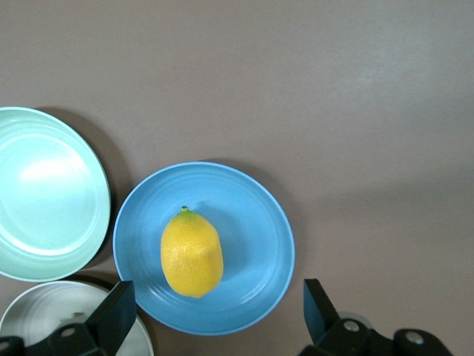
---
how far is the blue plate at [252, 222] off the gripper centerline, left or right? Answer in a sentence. The lateral shift required before the jaws line up with the blue plate at [252, 222] is 0.027m right.
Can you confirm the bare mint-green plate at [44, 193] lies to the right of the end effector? No.
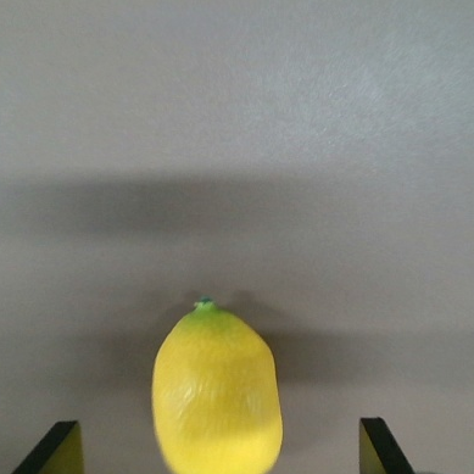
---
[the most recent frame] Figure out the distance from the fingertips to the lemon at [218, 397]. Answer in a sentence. Measured at the fingertips, my distance to the lemon at [218, 397] is 0.032m.
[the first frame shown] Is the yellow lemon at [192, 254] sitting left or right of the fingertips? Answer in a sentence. For alignment with the yellow lemon at [192, 254], the direction of travel is left.
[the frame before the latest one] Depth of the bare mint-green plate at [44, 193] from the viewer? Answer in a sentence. In camera coordinates, the bare mint-green plate at [44, 193] has a depth of 0.322m.
